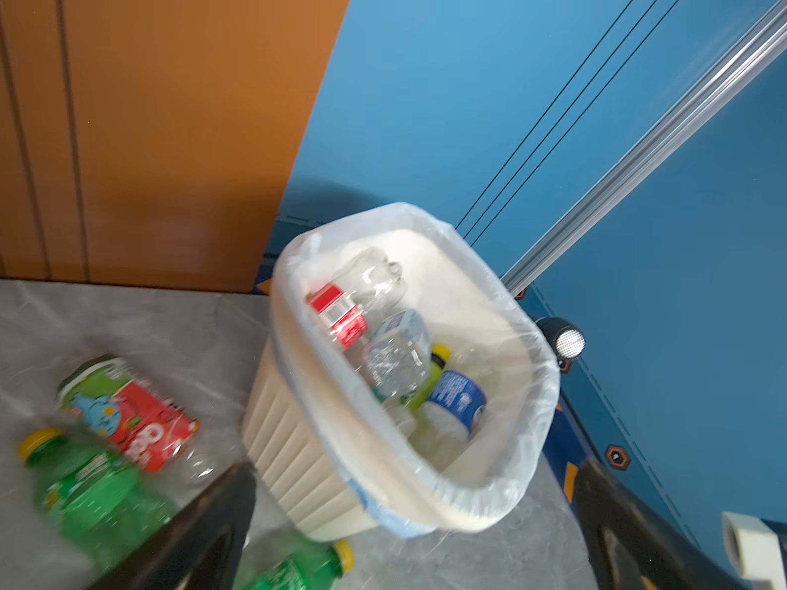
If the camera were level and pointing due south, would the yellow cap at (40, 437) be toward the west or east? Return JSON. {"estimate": "east"}
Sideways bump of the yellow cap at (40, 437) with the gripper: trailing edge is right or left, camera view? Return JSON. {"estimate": "right"}
